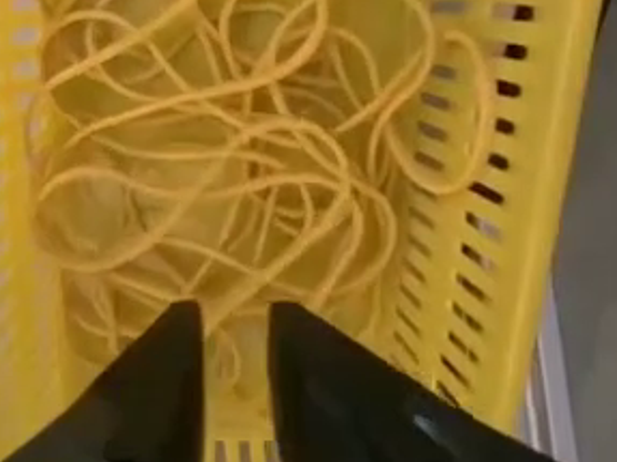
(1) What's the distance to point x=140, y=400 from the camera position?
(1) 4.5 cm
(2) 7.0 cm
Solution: 2
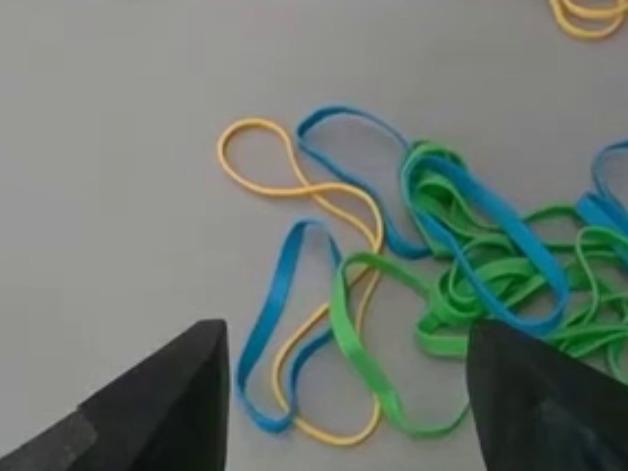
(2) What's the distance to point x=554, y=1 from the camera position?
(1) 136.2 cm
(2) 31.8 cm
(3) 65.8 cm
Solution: 2
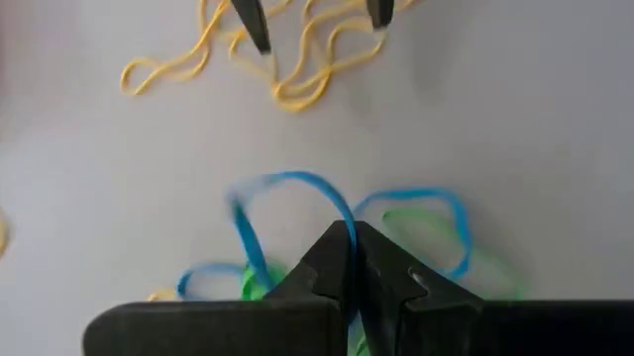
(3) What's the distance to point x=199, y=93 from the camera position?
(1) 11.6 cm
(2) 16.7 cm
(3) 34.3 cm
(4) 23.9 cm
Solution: 4
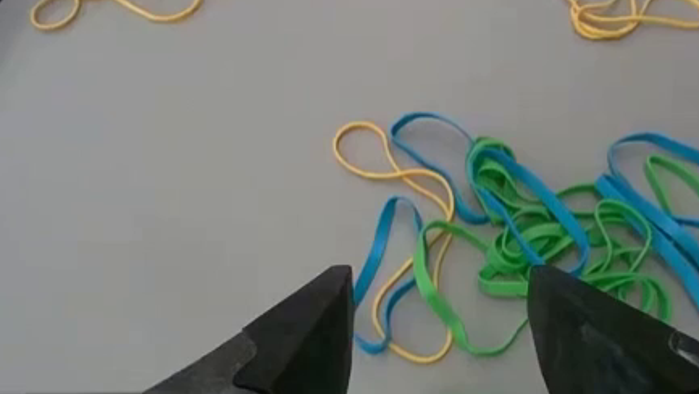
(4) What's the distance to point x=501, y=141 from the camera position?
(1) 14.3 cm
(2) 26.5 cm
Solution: 2
